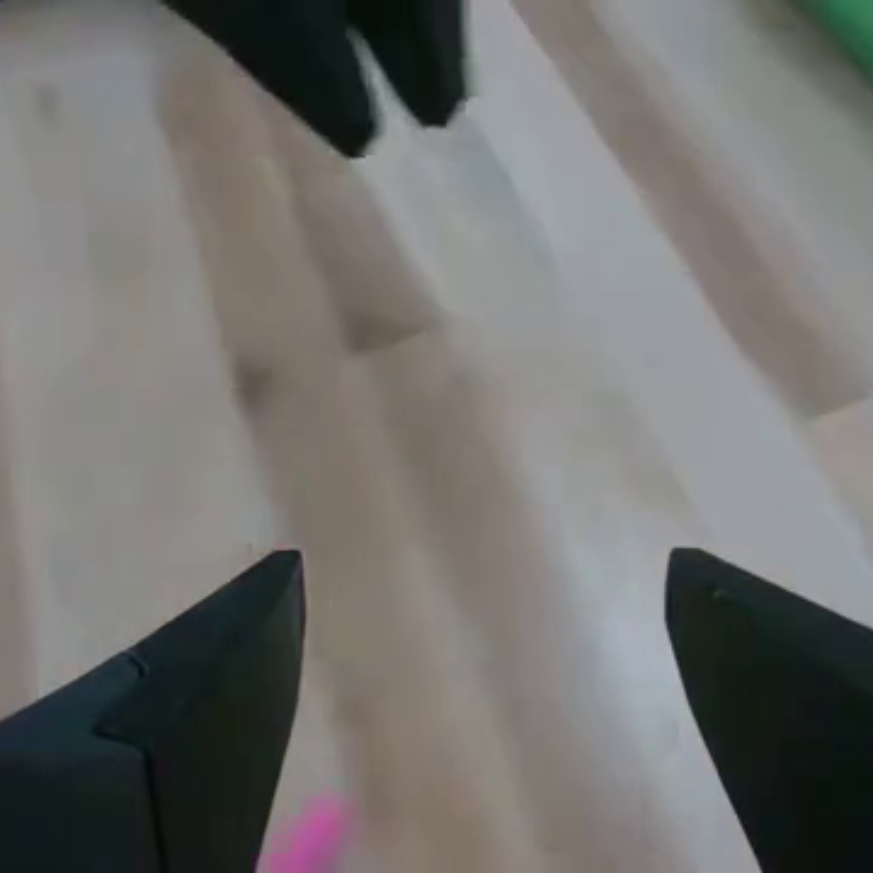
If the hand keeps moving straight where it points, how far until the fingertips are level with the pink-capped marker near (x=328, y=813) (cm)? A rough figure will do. about 7 cm
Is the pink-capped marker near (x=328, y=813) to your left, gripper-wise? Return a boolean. true
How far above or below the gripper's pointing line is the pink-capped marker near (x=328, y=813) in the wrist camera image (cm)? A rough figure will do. down: 12 cm
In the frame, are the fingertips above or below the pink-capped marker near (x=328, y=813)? above
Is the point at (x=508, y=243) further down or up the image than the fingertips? up
